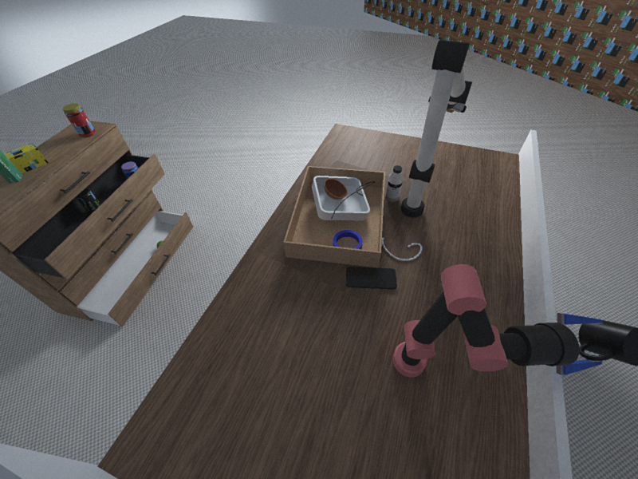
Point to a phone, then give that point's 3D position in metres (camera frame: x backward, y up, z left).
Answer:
[371,278], at (-0.961, -0.118, -0.159)

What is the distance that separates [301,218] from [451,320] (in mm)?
685

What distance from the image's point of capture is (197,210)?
219.5 cm

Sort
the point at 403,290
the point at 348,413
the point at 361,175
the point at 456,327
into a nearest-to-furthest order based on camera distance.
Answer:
the point at 348,413 < the point at 456,327 < the point at 403,290 < the point at 361,175

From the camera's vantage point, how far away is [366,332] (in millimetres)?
856

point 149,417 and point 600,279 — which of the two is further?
point 600,279

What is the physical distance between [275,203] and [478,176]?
133.4 centimetres

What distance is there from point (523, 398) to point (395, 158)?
983mm

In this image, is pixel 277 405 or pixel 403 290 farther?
pixel 403 290

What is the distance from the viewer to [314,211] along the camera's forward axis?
1.17 m

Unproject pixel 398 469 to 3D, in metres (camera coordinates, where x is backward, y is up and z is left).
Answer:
(-0.655, -0.478, -0.165)

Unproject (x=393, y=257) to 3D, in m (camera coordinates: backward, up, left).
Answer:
(-1.017, -0.058, -0.240)

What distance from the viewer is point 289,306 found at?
0.92m

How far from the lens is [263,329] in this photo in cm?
87.1

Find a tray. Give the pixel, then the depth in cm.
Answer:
[348,205], 115.8 cm

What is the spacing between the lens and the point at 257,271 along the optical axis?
100.1cm

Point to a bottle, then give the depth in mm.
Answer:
(395,184), 1138 mm

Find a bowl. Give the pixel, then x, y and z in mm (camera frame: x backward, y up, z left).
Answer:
(335, 189), at (-1188, 188, -62)

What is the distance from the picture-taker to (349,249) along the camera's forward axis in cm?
95.3

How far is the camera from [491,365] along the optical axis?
553mm

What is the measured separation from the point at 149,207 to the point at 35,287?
0.67 metres
